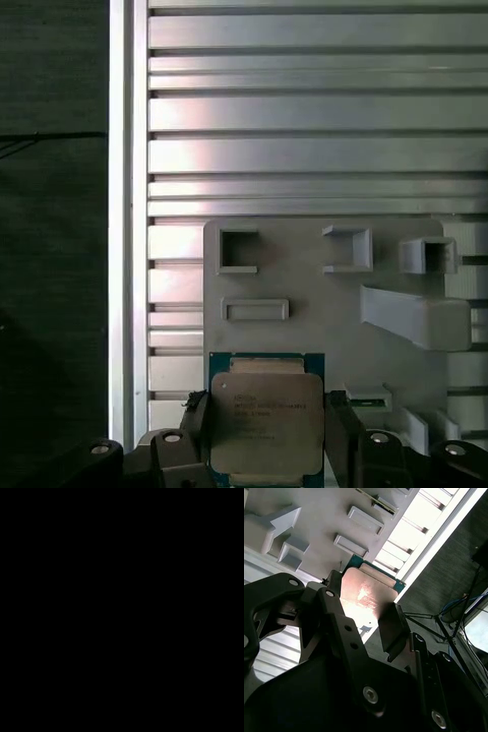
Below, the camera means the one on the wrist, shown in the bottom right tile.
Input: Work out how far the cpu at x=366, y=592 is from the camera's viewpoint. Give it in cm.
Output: 14.8 cm
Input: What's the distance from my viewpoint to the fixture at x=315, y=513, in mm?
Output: 302 mm
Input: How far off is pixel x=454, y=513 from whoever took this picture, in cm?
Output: 32.1 cm
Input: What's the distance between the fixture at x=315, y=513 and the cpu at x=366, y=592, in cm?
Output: 21.8 cm
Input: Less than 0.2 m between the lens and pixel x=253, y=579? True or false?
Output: false
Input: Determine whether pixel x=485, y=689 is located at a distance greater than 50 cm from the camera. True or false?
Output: true
